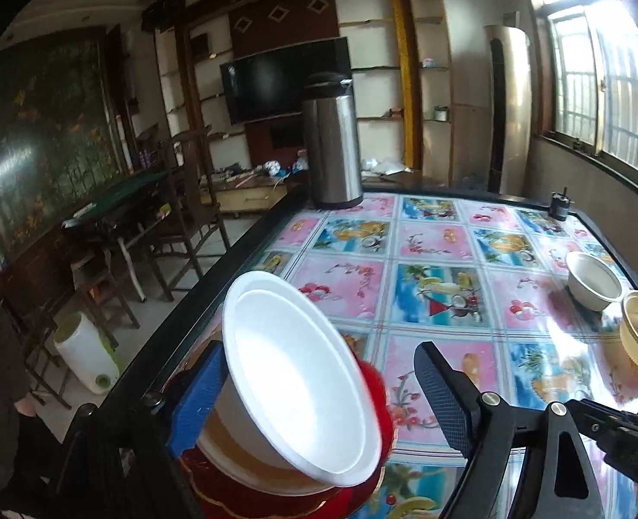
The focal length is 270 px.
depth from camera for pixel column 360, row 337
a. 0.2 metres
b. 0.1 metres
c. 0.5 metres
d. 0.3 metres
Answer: d.
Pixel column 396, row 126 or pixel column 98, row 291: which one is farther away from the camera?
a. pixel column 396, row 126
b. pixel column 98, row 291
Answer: a.
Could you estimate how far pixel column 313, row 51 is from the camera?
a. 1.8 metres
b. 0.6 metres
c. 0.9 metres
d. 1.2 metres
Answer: a.
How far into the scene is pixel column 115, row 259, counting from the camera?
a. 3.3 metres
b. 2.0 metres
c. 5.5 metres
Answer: b.
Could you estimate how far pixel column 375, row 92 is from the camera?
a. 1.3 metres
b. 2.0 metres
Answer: b.
